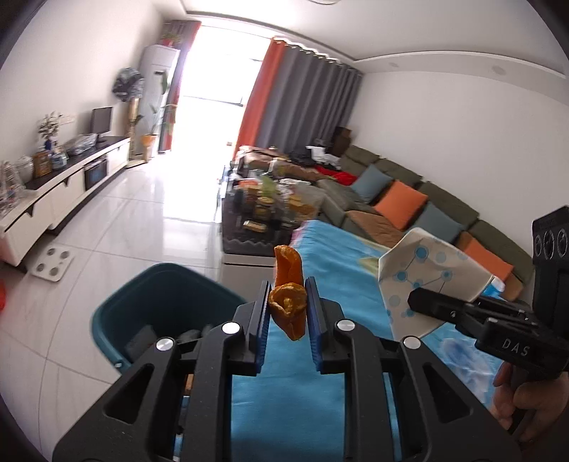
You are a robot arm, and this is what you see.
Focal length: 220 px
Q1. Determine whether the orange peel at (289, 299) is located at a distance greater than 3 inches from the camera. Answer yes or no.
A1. yes

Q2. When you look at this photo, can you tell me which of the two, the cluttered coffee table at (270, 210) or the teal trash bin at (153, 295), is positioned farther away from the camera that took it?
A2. cluttered coffee table

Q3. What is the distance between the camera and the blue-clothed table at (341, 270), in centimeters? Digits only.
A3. 37.8

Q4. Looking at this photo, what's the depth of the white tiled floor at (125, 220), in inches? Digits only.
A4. 55.4

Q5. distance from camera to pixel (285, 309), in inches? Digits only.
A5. 4.3

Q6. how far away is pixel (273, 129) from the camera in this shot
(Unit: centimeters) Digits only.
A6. 352.5

